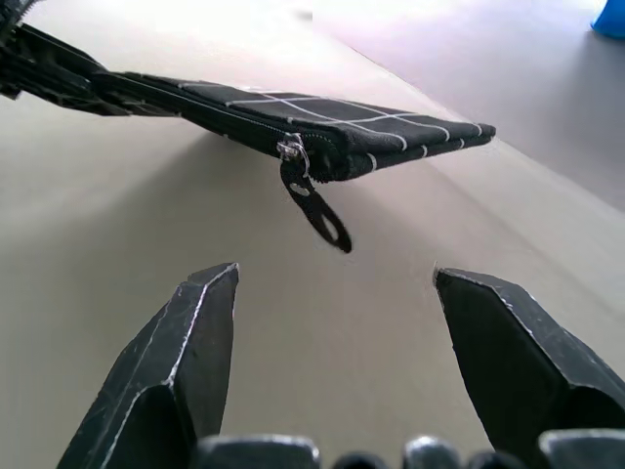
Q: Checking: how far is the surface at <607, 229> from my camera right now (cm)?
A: 20.3 centimetres
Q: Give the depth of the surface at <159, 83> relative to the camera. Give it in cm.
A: 16.7 centimetres
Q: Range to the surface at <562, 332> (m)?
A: 0.066 metres
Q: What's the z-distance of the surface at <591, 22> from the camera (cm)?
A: 33.6 centimetres
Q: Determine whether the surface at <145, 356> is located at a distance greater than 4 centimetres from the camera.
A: yes
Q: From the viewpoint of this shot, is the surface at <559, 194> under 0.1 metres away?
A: no
